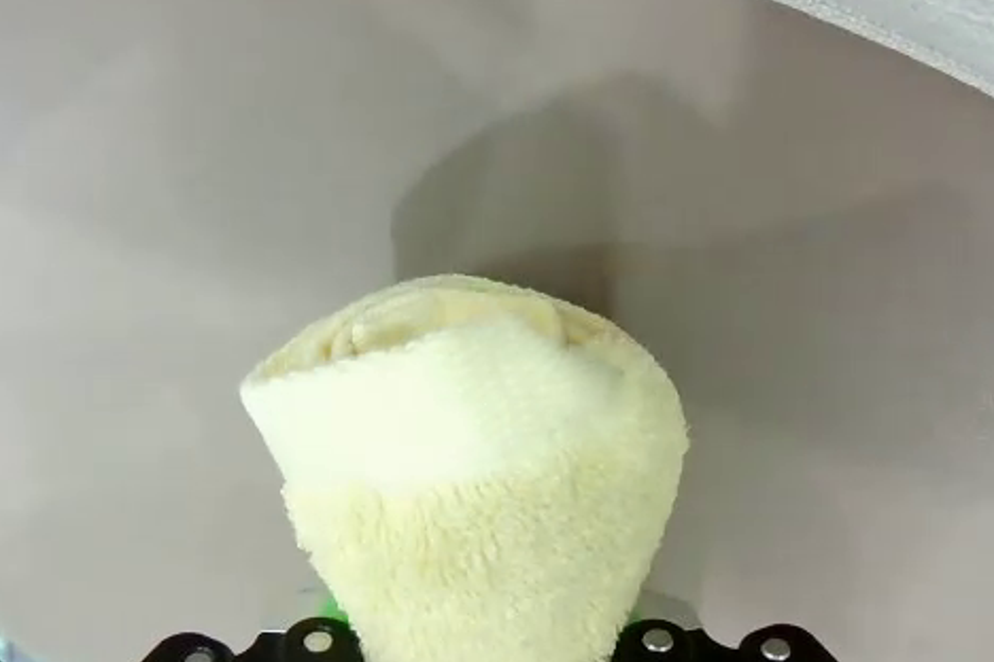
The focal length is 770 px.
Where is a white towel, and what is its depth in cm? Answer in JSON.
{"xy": [474, 438], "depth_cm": 10.2}
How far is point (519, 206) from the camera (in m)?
0.154
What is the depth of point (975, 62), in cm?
12.1
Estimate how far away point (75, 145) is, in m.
0.171
